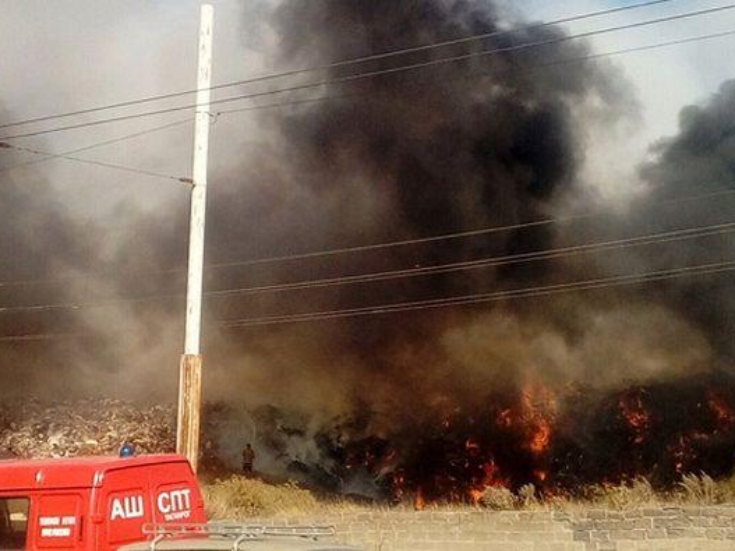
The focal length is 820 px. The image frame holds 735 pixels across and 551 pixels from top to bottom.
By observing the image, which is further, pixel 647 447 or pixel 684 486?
pixel 647 447

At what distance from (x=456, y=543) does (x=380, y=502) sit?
13009mm

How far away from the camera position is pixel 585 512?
1339cm

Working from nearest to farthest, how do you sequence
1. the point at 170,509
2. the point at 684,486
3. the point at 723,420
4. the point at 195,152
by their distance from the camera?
the point at 170,509
the point at 195,152
the point at 684,486
the point at 723,420

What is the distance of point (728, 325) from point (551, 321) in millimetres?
5677

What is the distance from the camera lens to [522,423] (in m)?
26.7

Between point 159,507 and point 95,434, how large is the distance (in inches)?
906

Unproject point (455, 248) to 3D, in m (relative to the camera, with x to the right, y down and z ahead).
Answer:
(3.16, -0.95, 29.73)

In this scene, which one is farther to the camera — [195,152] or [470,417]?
[470,417]

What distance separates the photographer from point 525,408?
2709 cm

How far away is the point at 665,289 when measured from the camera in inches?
1137

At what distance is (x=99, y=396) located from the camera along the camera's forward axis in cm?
3186

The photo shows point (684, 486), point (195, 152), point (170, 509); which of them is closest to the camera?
point (170, 509)

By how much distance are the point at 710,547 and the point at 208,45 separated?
35.4 feet

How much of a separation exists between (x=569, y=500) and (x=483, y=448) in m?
4.05

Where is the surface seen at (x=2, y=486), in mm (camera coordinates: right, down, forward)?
(-3243, 1870, 7205)

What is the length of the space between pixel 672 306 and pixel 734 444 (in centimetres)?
528

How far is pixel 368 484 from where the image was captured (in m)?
27.8

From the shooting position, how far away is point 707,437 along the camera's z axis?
25.6 metres

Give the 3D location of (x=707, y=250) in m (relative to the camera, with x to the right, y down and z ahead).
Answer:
(11.75, -0.87, 28.84)

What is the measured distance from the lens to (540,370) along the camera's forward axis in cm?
2796

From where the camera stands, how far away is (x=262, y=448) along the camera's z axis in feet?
94.2
